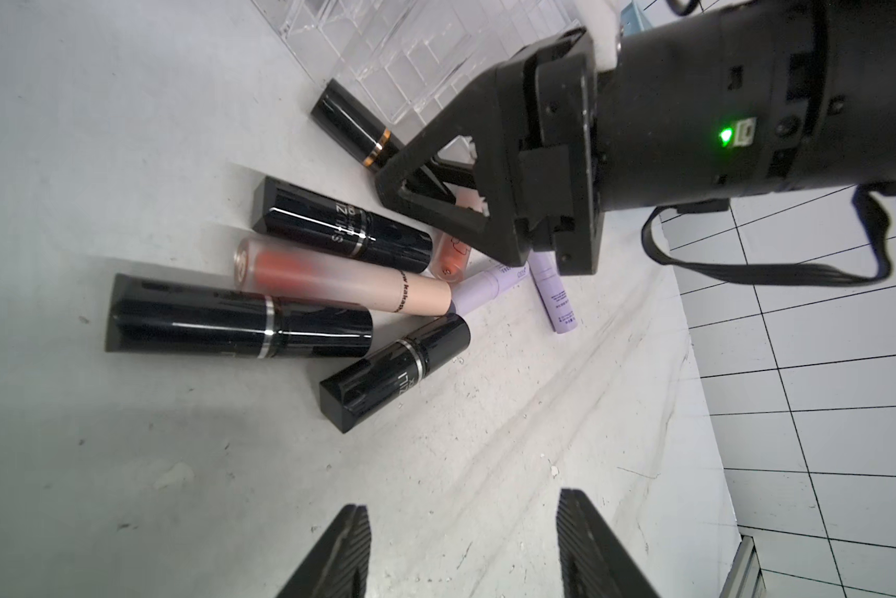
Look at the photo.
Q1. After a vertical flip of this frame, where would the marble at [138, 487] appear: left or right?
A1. left

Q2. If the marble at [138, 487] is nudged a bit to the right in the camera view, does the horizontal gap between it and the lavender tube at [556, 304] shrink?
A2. yes

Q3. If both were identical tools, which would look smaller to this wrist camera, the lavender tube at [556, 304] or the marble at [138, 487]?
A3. the lavender tube

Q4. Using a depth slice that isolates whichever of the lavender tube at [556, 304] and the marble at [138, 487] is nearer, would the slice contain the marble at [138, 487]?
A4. yes

